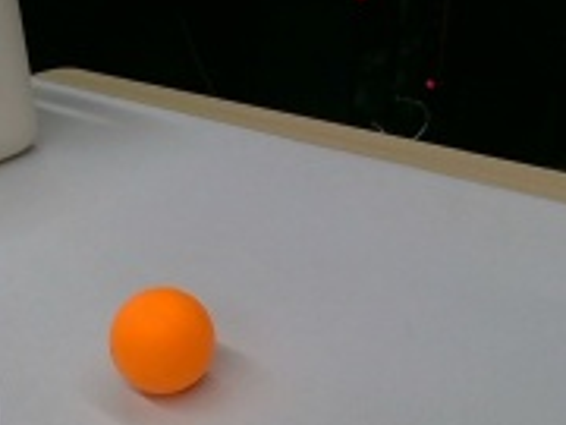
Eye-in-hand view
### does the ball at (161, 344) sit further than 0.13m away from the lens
yep

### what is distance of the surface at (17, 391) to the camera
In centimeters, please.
25.7

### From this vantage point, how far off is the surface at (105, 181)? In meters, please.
0.437

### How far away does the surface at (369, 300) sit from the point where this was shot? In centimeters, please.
30.7

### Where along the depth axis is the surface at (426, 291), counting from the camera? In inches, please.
12.3

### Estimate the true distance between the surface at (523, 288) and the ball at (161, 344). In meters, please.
0.169

